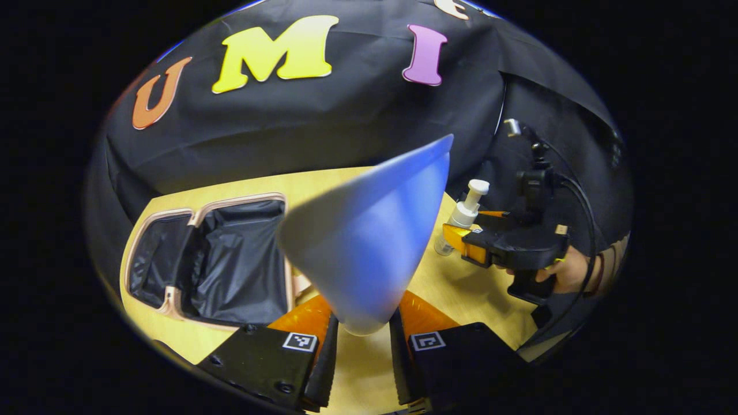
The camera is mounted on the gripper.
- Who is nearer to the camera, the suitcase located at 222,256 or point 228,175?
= suitcase located at 222,256
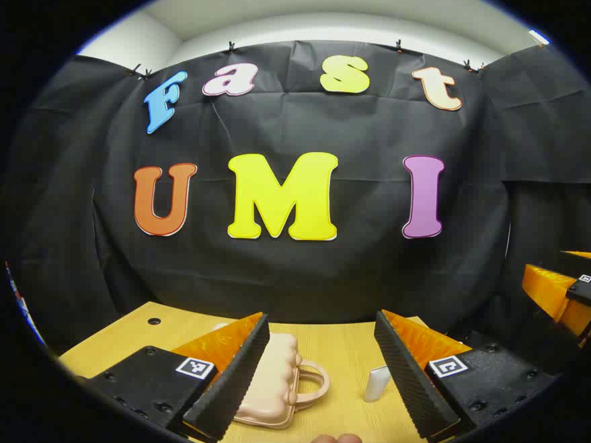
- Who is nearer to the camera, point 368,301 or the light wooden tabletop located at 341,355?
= light wooden tabletop located at 341,355
